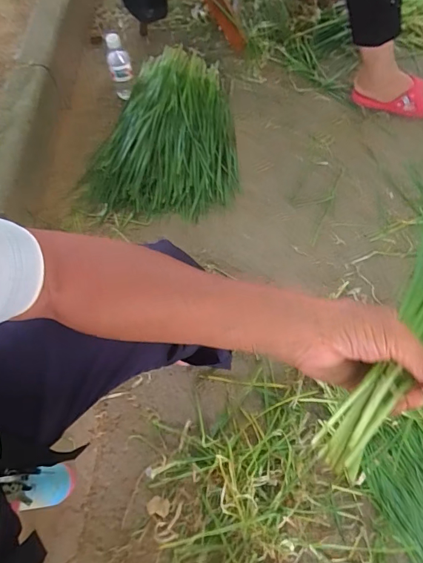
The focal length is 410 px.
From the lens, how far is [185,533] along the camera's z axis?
2.427ft

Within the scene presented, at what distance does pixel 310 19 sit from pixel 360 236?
0.70 metres

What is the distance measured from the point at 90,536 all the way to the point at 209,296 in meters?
0.64

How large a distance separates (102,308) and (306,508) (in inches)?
24.28

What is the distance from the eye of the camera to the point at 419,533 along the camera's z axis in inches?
27.97

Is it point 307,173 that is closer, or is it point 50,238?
point 50,238

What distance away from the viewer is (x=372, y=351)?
31.7 centimetres

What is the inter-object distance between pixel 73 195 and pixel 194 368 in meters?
0.55

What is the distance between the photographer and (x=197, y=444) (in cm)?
79.4

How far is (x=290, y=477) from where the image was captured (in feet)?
2.48

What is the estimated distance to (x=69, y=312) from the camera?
35.7 centimetres

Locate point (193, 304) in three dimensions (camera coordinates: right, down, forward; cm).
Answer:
(-1.5, 1.9, 34.5)

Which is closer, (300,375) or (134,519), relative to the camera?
(134,519)

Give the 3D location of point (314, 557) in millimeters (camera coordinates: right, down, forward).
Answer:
(180, 480, 719)

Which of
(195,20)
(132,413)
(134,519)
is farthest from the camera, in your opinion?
(195,20)

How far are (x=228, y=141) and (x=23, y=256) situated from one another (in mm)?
850

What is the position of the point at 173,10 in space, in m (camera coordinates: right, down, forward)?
(-0.116, -0.816, 1.244)

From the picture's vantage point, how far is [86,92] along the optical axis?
1197mm

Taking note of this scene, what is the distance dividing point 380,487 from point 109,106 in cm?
112.8

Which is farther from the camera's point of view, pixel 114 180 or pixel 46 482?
pixel 114 180

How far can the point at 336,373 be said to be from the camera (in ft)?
1.12

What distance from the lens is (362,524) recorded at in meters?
0.74

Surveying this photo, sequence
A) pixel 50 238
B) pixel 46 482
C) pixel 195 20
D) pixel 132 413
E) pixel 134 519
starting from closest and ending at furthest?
pixel 50 238
pixel 46 482
pixel 134 519
pixel 132 413
pixel 195 20
